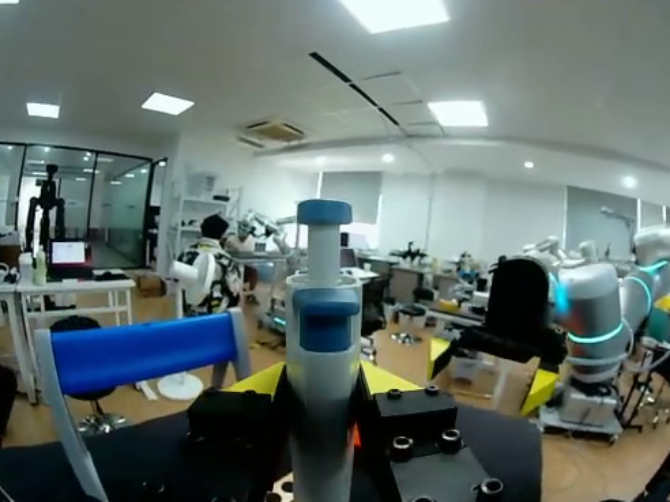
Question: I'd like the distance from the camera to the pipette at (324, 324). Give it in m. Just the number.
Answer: 0.083

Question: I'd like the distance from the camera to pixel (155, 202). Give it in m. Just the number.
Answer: 4.943

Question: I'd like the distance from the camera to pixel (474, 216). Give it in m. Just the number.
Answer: 4.692

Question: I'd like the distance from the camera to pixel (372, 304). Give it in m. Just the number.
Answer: 2.614

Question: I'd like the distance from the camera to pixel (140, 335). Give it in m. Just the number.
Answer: 0.279

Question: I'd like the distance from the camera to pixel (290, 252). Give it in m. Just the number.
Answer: 3.101

